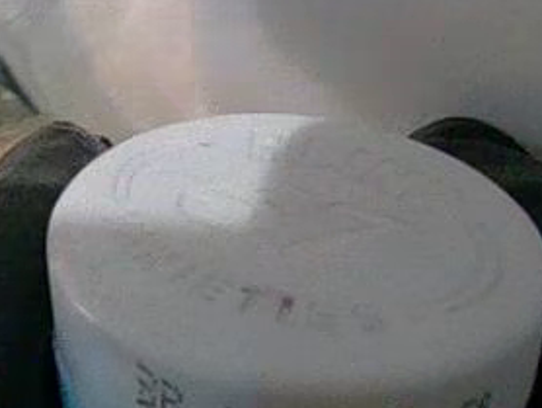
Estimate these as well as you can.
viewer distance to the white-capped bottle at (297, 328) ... 5.7 cm
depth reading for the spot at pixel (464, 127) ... 8.6 cm
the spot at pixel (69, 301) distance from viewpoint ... 5.8 cm
